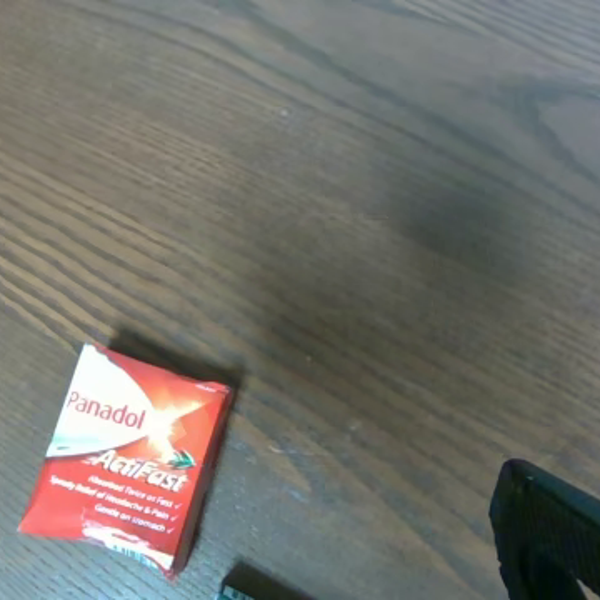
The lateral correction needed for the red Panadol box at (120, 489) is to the left.
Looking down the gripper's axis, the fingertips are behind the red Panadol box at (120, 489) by 9.8 centimeters.
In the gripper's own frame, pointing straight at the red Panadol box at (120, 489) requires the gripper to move down.
